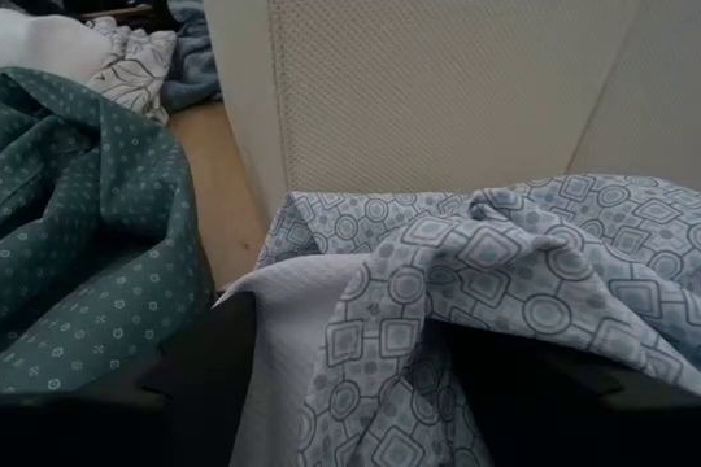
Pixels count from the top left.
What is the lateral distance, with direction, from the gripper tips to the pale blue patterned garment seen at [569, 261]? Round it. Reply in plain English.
Around 3 cm right.

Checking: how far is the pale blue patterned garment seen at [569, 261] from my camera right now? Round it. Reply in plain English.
Depth: 7 cm.

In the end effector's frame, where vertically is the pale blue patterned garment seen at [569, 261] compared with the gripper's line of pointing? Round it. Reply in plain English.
Offset is 3 cm up.

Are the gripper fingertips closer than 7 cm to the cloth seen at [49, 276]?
No.

